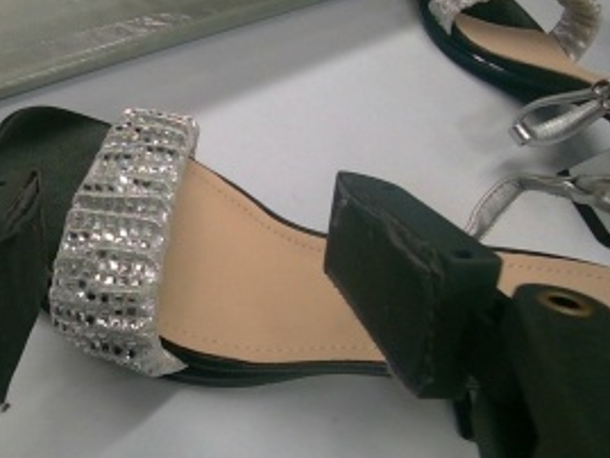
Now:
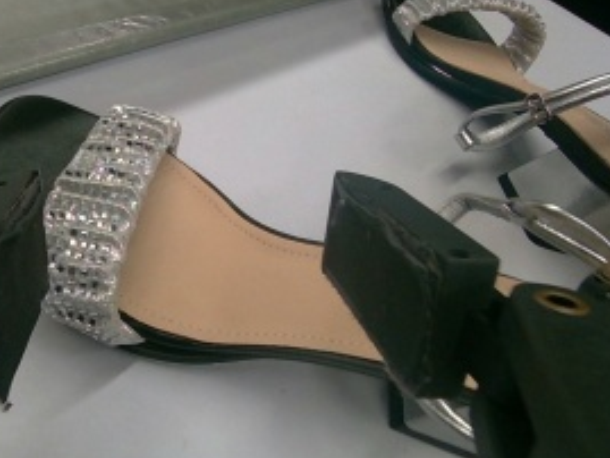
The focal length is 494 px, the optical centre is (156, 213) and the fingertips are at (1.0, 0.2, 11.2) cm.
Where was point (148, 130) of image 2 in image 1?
[168, 133]
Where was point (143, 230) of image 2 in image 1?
[176, 243]
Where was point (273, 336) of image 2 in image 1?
[331, 350]
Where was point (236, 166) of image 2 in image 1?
[270, 169]
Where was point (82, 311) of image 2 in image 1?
[119, 342]
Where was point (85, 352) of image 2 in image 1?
[125, 387]
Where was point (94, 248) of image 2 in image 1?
[126, 269]
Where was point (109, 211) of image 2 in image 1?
[139, 227]
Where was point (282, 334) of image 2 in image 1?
[340, 346]
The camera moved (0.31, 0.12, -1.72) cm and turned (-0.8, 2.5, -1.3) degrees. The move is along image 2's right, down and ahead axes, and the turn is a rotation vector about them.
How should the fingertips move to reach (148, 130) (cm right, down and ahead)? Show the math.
Same point in image 1: (168, 133)
Lens distortion: small
Corrected for the turn = (168, 133) rotated by (0.8, -2.5, 1.3) degrees = (148, 126)
Disparity in y = 126 - 130 = -4 px, too small to triangulate
Depth ≈ 19.1 cm
Right of the camera = (x - centre x) · depth / focal length = (148 - 156) · 19.1 / 494 = -0.3 cm
Down from the camera = (y - centre y) · depth / focal length = (130 - 213) · 19.1 / 494 = -3.2 cm
Offset = (right, down, depth) - fingertips = (-0.3, -3.2, 19.1) - (1.0, 0.2, 11.2) = (-1.3, -3.4, 7.9) cm
Is that point where the fingertips would close? no
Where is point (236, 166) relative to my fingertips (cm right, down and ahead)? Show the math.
Same point in image 1: (270, 169)
Lens distortion: small
Corrected for the turn = (270, 169) rotated by (0.8, -2.5, 1.3) degrees = (249, 165)
Disparity in x = 249 - 236 = 13 px
Pixels from centre = 249 - 156 = 93 px
Depth = (focal length · move right - pixels from centre · move ahead) / disparity = (494 · 0.31 - 93 · (-1.72)) / 13 = (153.14 - (-159.96)) / 13 = 313.1 / 13 = 24.1 cm
Right of the camera = (x - centre x) · depth / focal length = (236 - 156) · 24.1 / 494 = 3.9 cm
Down from the camera = (y - centre y) · depth / focal length = (166 - 213) · 24.1 / 494 = -2.3 cm
Offset = (right, down, depth) - fingertips = (3.9, -2.3, 24.1) - (1.0, 0.2, 11.2) = (2.9, -2.5, 12.9) cm
Is that point where the fingertips would close? no
